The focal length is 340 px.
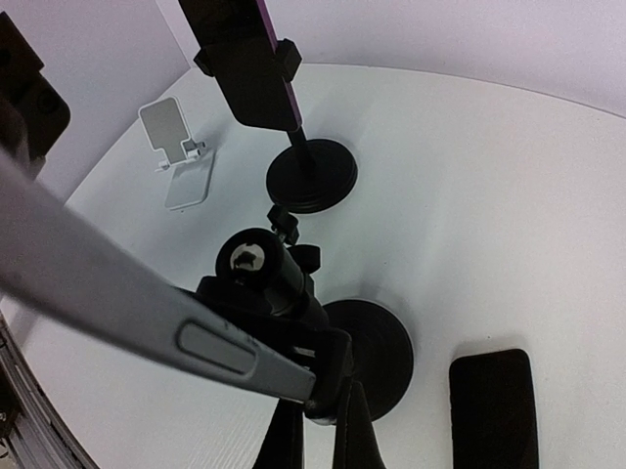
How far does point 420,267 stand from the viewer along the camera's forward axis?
0.309 m

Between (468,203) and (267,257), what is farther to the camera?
(468,203)

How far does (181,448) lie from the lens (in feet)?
0.863

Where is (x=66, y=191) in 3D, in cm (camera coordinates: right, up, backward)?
(-49.9, 9.0, -57.4)

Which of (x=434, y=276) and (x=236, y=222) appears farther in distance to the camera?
(x=236, y=222)

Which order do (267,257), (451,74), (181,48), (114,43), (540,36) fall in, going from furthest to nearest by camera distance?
(181,48)
(114,43)
(451,74)
(540,36)
(267,257)

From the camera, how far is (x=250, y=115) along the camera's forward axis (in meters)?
0.292

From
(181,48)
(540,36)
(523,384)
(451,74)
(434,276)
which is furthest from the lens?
(181,48)

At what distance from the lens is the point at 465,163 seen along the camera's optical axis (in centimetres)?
36.2

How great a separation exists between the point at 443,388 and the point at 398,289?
10.0 centimetres

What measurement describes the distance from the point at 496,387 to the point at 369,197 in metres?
0.236

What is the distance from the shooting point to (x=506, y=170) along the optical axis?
0.342 m

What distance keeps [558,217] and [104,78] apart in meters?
0.824

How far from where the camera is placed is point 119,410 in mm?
298

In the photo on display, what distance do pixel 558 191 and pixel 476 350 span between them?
0.211m

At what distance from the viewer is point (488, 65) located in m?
0.439

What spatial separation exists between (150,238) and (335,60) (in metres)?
0.458

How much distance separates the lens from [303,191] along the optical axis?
1.255 ft

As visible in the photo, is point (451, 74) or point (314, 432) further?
point (451, 74)

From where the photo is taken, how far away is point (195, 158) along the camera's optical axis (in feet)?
1.433

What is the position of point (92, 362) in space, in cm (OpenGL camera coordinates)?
(-26.6, -16.0, -34.1)

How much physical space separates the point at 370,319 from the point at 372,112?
304 millimetres

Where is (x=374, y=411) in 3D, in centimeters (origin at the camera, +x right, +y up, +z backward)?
(5.4, -14.2, -24.0)
